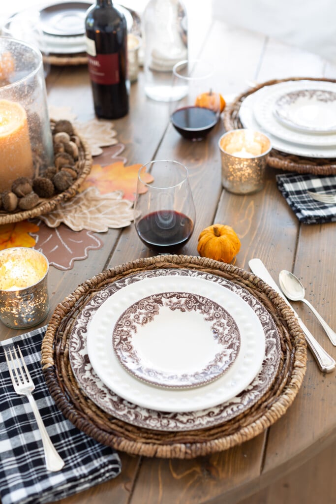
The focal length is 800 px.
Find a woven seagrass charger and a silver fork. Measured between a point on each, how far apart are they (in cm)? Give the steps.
Woven seagrass charger: at (161, 438), depth: about 96.9 cm
Silver fork: at (26, 391), depth: about 103.8 cm
Gap across the image: about 18.0 cm
Depth gap = 103.8 - 96.9 = 6.9 cm
Distance = sqrt(gap across the image^2 + depth gap^2) = sqrt(18.0^2 + 6.9^2) = 19.3 cm
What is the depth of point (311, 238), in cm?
131.5
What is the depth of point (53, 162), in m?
1.436
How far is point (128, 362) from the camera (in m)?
1.031
